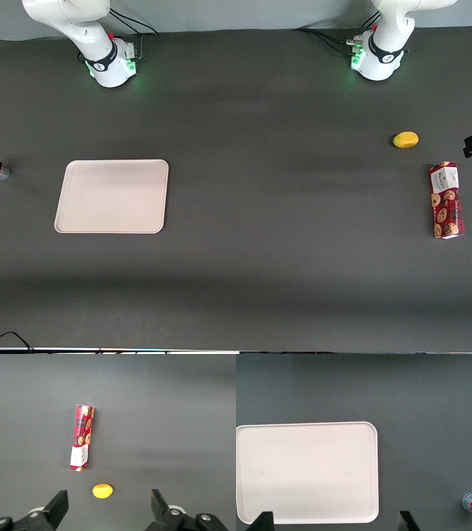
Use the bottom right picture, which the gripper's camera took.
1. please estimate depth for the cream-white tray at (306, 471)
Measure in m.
0.558 m
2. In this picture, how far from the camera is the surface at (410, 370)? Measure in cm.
54.4 cm
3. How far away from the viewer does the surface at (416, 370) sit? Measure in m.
0.545 m
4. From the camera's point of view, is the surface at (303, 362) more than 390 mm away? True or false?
true
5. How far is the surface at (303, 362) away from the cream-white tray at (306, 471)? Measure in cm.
28.6 cm
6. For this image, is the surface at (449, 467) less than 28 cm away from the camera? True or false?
false
